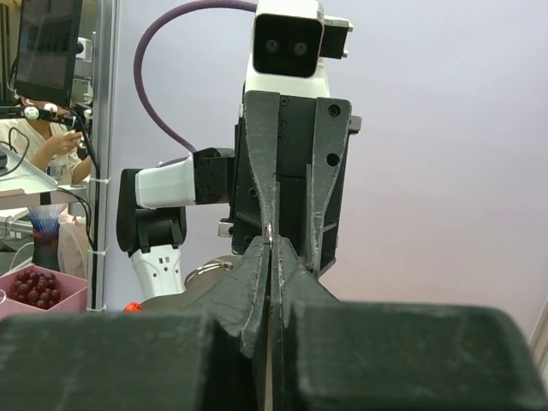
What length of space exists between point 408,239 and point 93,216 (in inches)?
25.95

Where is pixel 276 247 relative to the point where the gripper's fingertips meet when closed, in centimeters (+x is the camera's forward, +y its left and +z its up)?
(-1.8, -0.8, 0.2)

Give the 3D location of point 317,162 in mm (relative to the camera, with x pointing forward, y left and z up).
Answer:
(208, -24, 24)

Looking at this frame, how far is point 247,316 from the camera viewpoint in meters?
0.07

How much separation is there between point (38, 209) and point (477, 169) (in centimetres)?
101.3

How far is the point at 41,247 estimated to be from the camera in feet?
3.03

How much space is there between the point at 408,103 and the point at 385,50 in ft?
0.36

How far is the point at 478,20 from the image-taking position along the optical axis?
67.3 cm

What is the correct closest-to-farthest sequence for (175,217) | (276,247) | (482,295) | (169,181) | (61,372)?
(61,372) → (276,247) → (169,181) → (175,217) → (482,295)

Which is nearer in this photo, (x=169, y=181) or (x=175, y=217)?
(x=169, y=181)

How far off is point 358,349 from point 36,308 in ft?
2.85

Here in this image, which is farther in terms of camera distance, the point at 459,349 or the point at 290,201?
the point at 290,201

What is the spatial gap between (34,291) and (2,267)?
1.00 meters

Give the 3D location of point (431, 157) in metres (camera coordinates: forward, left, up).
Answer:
(0.744, -0.320, 0.098)

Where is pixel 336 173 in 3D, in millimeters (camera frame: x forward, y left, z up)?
(211, -36, 18)

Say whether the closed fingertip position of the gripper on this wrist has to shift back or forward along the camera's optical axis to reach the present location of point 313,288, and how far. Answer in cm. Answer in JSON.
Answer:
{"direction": "back", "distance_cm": 5.7}

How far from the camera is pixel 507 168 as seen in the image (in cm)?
75.1

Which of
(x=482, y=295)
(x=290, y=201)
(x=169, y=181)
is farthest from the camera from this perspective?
(x=482, y=295)

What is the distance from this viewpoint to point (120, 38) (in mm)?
671

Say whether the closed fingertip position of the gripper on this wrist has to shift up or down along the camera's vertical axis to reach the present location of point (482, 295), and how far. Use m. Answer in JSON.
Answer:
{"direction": "down", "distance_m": 0.187}

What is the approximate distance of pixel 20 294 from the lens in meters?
0.78

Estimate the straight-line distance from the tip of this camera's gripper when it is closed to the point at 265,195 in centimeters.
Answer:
4.9

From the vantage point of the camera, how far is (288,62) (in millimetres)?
238

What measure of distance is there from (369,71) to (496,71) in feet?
0.80

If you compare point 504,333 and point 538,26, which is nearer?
point 504,333

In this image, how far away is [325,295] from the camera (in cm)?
8.8

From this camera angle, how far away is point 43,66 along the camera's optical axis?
606mm
